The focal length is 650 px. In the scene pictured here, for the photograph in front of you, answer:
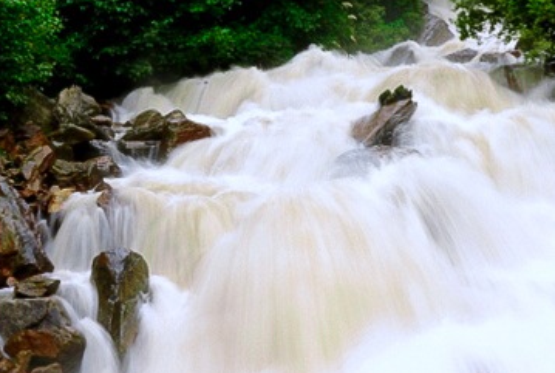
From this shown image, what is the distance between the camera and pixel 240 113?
13.5 m

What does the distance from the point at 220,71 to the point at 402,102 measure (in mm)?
5373

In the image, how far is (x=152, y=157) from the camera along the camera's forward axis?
11.2 meters

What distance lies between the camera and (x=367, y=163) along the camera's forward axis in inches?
379

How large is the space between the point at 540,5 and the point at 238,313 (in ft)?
27.0

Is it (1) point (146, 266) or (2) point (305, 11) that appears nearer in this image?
(1) point (146, 266)

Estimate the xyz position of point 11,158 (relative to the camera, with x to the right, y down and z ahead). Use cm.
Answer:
(-381, -41, 971)

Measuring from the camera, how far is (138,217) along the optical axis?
870cm

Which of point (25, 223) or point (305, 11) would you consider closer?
point (25, 223)

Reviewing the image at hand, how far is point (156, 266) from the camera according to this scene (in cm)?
823

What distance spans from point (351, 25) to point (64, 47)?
8.01m

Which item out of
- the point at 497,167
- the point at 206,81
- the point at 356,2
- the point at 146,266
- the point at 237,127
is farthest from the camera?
the point at 356,2

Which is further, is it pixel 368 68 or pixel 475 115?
pixel 368 68

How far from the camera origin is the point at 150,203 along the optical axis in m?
8.84

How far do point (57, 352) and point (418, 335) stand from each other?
3622mm

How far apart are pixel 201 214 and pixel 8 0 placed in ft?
14.0

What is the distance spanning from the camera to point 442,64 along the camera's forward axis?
13.7 metres

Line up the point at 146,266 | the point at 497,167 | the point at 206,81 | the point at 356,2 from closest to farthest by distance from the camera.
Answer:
the point at 146,266, the point at 497,167, the point at 206,81, the point at 356,2

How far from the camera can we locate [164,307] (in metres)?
7.58

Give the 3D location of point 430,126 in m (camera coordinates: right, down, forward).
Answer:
(2.66, -1.05, 10.95)

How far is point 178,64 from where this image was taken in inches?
582

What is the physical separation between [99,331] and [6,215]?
1757mm

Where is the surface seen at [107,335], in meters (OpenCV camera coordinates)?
(-1.77, 1.55, 7.03)
